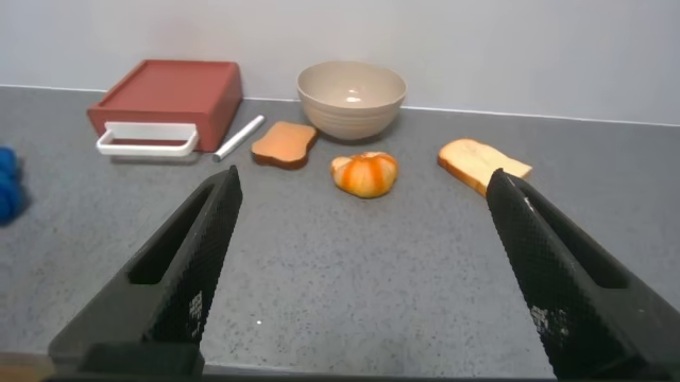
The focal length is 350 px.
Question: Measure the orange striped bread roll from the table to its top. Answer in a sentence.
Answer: As it sits, the orange striped bread roll is 46 mm tall.

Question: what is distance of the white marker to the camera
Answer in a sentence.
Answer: From where the picture was taken, the white marker is about 598 mm away.

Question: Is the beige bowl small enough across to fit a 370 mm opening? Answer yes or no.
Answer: Yes

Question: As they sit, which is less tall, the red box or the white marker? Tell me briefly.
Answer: The one that's less tall is the white marker.

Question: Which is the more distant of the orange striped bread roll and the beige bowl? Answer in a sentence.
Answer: Given the orange striped bread roll and the beige bowl, the farther one from the lens is the beige bowl.

